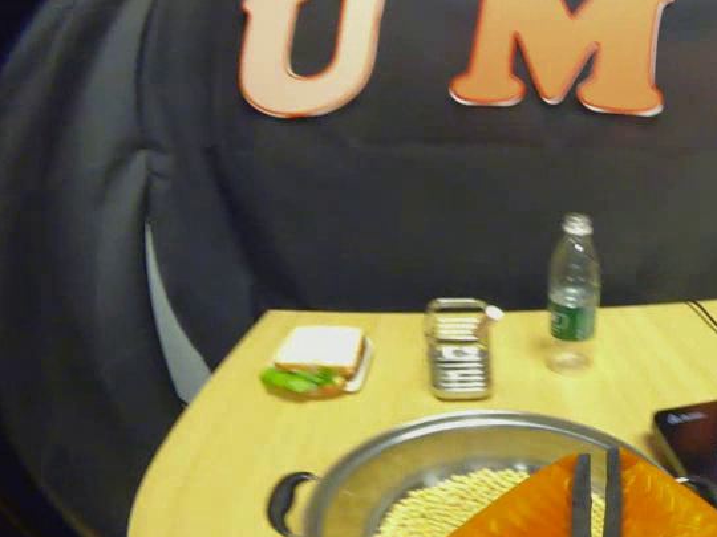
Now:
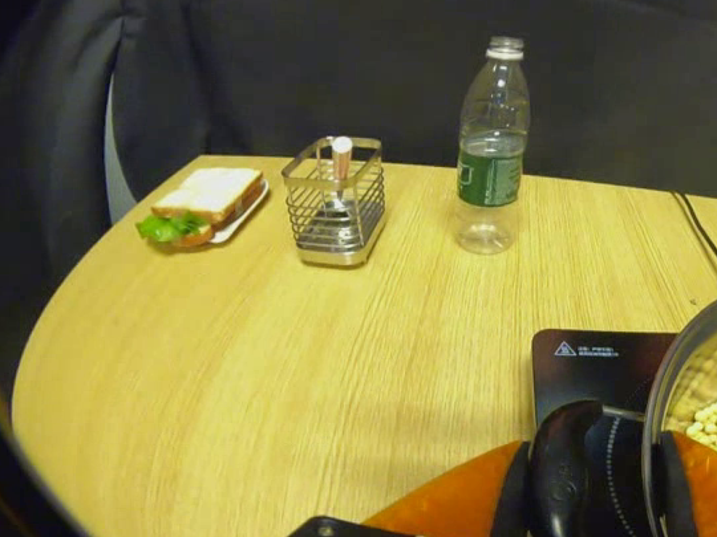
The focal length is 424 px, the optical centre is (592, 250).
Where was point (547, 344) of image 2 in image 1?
[662, 418]
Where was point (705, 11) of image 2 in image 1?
[686, 150]
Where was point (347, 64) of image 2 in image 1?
[400, 222]
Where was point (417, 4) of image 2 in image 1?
[457, 169]
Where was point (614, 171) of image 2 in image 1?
[636, 290]
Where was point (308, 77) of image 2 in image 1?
[363, 233]
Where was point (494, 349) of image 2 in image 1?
[616, 435]
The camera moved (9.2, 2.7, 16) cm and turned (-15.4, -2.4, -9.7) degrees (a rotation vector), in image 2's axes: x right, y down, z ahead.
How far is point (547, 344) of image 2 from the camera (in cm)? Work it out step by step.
In image 1: (662, 418)
Lens distortion: too large to triangulate
Depth by eye ≈ 26.5 cm
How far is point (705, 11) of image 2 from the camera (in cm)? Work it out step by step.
In image 1: (686, 150)
Lens distortion: too large to triangulate
Depth by eye ≈ 51.9 cm
